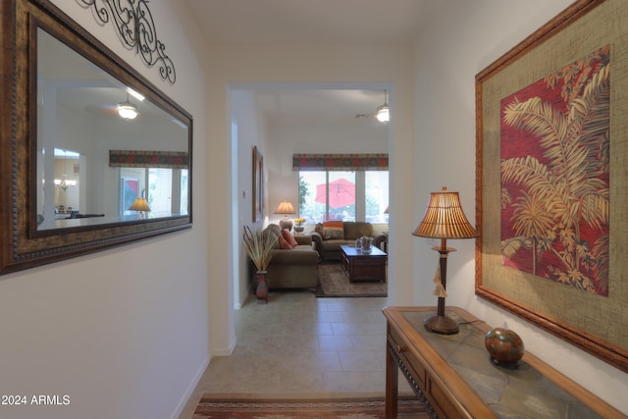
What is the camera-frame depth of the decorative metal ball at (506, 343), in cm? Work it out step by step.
Opposite edges: (484, 346), (524, 346)
True size parallel to the image plane ~ 14.3 cm
Size in pixels = 524 - 484 = 40 px
Focal length ~ 290 px
Depth = focal length * true size / size in pixels = 290 * 14.3 / 40 = 103.7 cm
